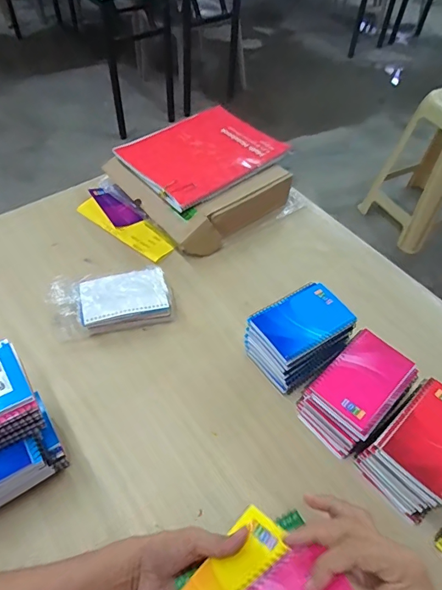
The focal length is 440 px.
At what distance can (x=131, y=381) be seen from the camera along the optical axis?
2.175 feet

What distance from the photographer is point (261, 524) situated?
411 mm

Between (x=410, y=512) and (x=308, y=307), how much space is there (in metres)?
0.290

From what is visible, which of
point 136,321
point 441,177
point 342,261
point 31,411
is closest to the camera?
point 31,411

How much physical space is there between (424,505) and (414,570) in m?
0.250

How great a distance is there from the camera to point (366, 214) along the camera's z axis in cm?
255.6

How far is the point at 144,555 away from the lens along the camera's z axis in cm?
39.5

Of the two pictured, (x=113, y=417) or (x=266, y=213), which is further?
(x=266, y=213)

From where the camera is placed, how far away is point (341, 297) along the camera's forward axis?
2.485 ft

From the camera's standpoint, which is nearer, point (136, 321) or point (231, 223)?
point (136, 321)

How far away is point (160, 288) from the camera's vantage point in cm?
70.9

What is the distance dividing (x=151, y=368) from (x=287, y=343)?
0.216 metres

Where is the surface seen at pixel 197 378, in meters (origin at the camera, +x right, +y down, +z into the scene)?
(-0.035, 0.125, 0.655)

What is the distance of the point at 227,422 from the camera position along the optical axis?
606 millimetres

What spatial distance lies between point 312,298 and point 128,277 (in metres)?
0.292

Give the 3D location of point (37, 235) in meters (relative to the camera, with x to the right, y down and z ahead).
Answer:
(-0.343, -0.111, 0.818)

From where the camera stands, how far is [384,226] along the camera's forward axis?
2.468 meters

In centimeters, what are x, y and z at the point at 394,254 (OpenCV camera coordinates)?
(93.2, -22.0, 238.3)

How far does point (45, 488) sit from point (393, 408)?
0.459m

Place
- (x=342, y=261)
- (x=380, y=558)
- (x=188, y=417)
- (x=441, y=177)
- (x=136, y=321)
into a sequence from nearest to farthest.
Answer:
(x=380, y=558), (x=188, y=417), (x=136, y=321), (x=342, y=261), (x=441, y=177)

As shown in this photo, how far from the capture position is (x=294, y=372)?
2.039 ft

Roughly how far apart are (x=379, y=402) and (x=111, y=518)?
0.366 metres
